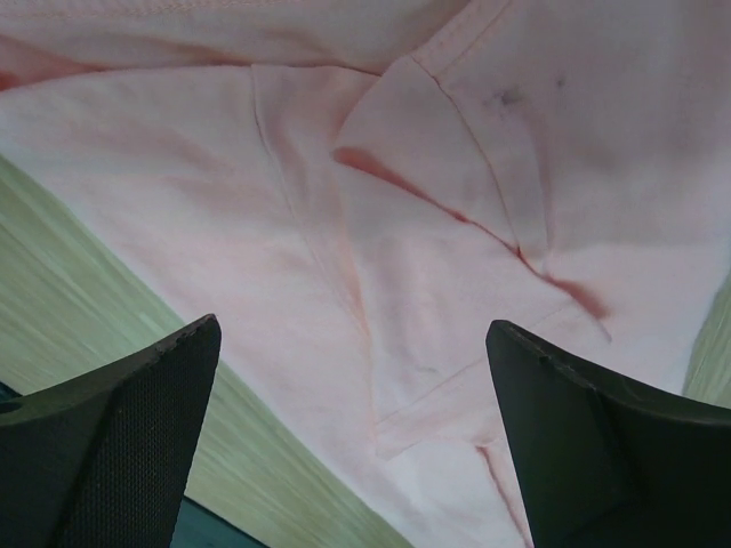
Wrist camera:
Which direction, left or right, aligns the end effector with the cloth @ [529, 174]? right
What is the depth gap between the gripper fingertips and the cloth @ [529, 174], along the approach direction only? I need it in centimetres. 4.6 centimetres
